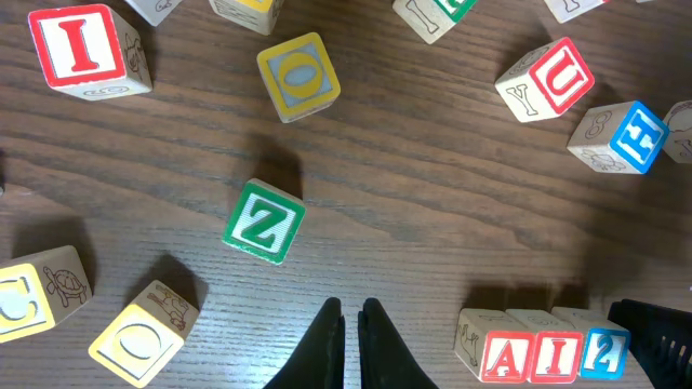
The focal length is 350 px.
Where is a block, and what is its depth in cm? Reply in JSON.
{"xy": [88, 42], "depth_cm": 13.9}
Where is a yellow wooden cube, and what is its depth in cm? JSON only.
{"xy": [296, 69], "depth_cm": 15.5}
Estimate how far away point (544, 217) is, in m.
0.220
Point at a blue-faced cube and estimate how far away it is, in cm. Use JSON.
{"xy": [621, 134], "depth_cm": 18.9}
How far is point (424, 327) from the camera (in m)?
0.212
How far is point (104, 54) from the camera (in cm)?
14.0
